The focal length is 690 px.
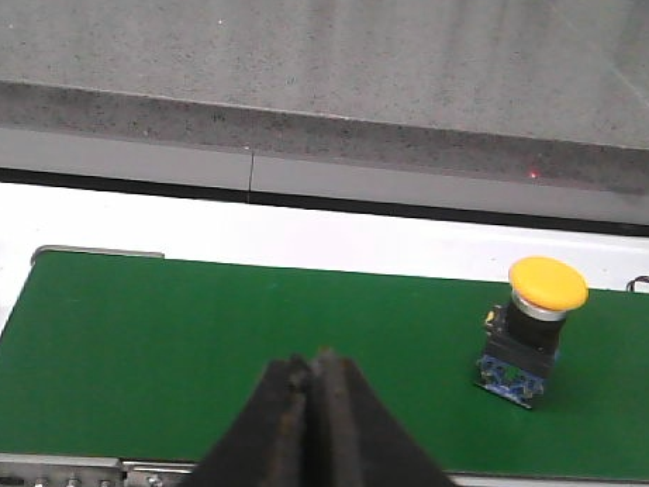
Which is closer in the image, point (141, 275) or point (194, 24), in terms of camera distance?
point (141, 275)

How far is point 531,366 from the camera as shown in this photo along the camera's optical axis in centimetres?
36.2

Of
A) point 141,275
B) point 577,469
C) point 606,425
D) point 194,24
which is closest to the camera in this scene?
point 577,469

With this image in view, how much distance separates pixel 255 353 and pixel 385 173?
0.28 meters

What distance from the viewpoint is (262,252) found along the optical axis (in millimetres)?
564

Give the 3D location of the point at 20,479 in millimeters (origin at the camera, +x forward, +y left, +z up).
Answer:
(306, 135, -105)

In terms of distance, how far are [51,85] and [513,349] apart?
0.40m

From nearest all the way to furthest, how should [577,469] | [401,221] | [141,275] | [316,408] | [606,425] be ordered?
[316,408]
[577,469]
[606,425]
[141,275]
[401,221]

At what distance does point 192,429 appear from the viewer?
0.33 meters

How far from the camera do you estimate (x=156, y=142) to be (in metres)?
0.58

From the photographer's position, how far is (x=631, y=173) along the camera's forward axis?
0.61m

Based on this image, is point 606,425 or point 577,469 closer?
point 577,469

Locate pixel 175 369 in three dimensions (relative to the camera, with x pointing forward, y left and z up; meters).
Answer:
(0.361, 0.078, -0.066)

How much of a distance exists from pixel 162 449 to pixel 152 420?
0.059 ft

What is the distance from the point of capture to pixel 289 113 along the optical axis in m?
0.56

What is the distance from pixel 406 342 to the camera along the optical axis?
402mm

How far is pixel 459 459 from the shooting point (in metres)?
0.34

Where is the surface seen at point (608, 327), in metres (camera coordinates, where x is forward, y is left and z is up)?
(0.438, -0.178, -0.052)

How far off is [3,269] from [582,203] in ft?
1.64

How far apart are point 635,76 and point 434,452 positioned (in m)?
0.56

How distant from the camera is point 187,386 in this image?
35.3 cm

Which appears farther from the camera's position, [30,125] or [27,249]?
[30,125]

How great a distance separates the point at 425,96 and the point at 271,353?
33.5 centimetres
